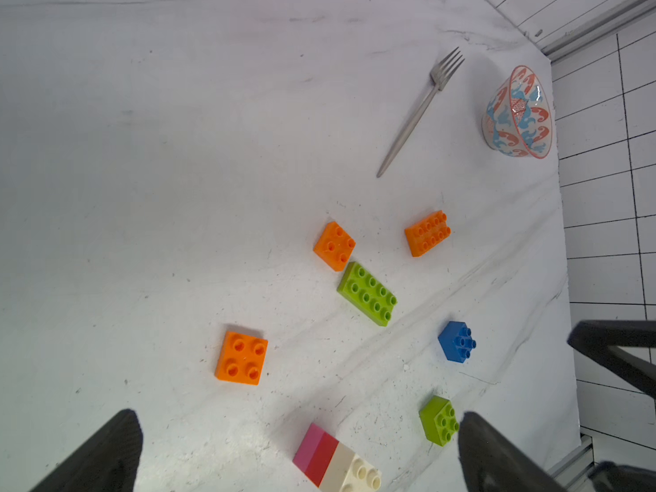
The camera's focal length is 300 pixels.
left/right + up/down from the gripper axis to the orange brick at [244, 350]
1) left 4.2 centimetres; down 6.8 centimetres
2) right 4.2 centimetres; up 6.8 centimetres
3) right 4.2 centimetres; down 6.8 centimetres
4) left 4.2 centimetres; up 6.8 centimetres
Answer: 1
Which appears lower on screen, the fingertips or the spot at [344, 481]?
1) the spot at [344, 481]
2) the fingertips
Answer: 1
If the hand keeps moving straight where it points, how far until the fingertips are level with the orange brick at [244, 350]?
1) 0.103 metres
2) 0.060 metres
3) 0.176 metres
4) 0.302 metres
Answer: 1
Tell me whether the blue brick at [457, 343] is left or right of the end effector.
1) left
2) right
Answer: 2
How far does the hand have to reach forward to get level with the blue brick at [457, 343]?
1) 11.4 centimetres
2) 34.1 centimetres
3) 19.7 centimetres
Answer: 3
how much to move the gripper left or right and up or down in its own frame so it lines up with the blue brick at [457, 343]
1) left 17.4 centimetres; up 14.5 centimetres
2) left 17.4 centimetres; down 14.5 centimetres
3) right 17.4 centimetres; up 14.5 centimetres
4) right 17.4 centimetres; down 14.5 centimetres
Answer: 4
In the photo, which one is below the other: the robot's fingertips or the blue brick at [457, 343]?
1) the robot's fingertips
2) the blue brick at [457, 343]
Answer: 1
